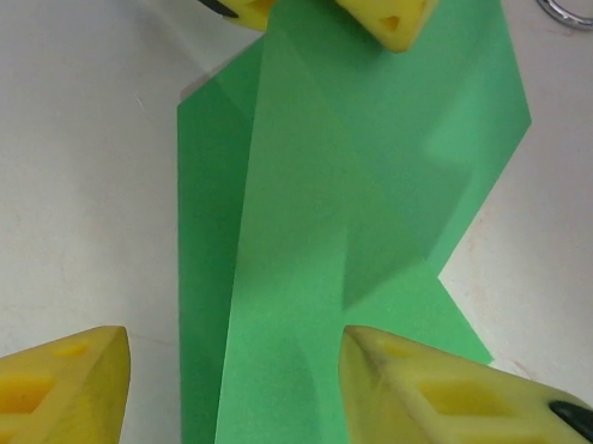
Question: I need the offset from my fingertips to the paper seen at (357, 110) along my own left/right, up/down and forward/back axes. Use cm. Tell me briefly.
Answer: The move is 3.0 centimeters right, 3.6 centimeters up and 4.3 centimeters forward.

